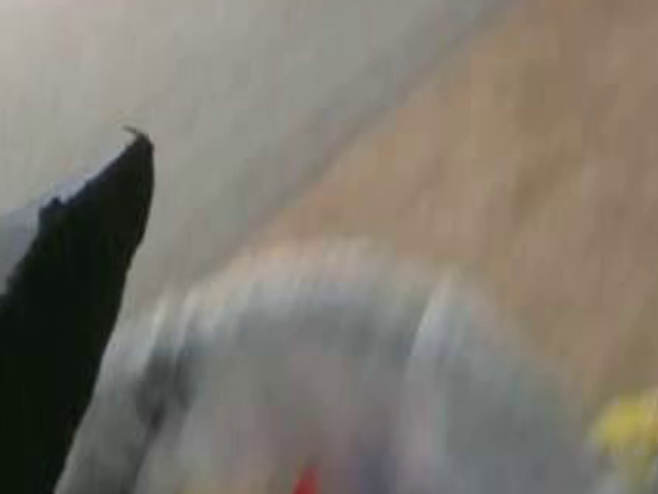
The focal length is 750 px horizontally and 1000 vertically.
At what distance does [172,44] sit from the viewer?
1548mm

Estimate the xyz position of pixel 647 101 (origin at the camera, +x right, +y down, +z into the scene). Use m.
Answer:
(0.401, -0.137, 0.906)

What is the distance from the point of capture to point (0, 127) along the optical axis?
1498 mm

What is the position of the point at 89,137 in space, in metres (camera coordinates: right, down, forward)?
(-0.420, -0.146, 1.343)

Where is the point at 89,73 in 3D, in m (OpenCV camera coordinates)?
(-0.494, -0.270, 1.571)

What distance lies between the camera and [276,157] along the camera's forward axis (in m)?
1.096

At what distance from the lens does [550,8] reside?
1.159m

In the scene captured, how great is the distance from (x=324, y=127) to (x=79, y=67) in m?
0.724

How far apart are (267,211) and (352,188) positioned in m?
0.117

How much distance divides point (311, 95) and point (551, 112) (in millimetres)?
401

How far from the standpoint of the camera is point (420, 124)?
3.390 ft

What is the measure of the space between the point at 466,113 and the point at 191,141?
451mm

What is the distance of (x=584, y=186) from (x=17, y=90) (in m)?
1.241

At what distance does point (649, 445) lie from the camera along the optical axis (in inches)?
21.86

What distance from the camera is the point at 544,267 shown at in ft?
2.508

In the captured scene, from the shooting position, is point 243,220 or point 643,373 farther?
point 243,220

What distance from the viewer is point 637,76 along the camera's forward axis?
95.1 cm

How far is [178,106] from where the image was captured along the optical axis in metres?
1.318

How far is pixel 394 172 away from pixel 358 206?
67 mm
